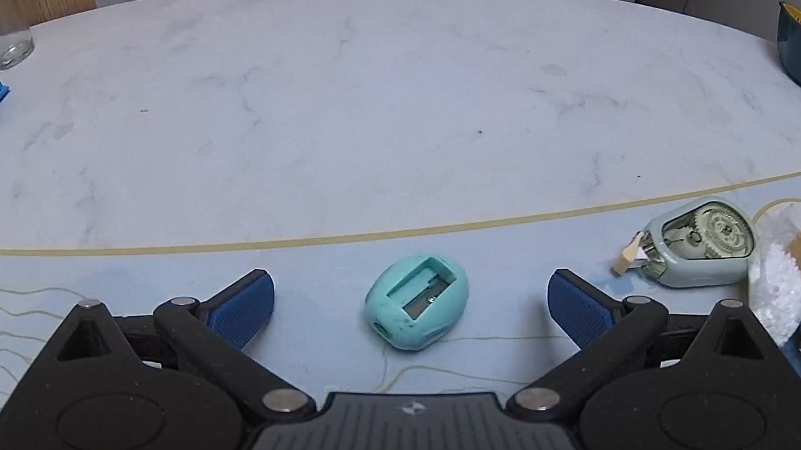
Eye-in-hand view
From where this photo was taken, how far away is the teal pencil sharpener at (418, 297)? 14.4 cm.
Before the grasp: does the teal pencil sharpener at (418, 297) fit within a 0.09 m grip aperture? Yes.
